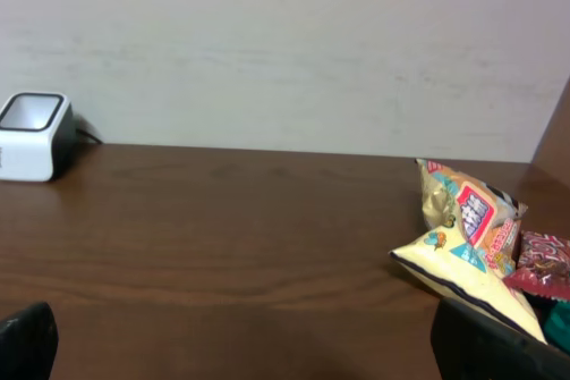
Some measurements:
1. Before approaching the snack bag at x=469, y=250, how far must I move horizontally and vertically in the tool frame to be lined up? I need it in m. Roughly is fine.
Right by 0.20 m; down by 0.10 m
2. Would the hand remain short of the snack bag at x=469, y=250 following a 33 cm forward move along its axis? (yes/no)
No
